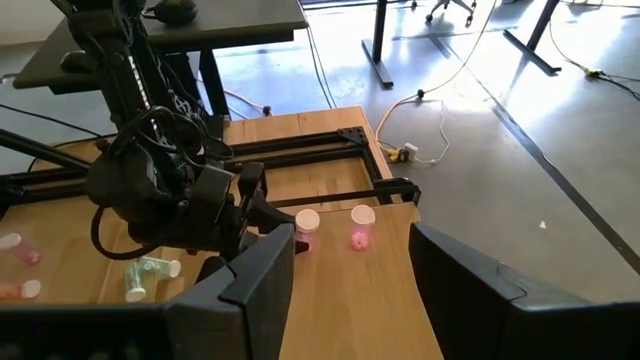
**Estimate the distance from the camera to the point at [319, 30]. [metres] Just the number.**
3.14

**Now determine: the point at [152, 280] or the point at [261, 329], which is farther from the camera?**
point at [152, 280]

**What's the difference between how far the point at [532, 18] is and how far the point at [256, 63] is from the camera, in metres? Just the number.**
0.51

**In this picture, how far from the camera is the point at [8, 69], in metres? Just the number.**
2.64

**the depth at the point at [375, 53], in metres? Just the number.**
2.68

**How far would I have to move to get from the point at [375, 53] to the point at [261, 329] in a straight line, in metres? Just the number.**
2.86

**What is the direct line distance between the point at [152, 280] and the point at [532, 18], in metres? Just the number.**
3.99

